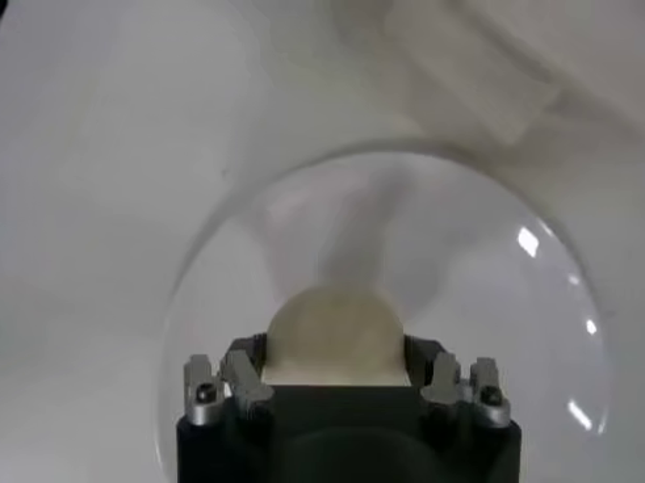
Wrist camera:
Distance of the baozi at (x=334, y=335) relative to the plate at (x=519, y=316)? 17.3 cm
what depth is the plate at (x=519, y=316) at 32.2 cm
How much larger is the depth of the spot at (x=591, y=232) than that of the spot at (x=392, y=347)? 11.8 cm
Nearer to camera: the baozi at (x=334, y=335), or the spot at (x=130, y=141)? the baozi at (x=334, y=335)
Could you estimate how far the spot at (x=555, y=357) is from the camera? 32.3 cm
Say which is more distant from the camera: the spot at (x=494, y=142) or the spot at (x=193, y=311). the spot at (x=494, y=142)
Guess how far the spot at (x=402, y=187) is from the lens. 30.8 cm
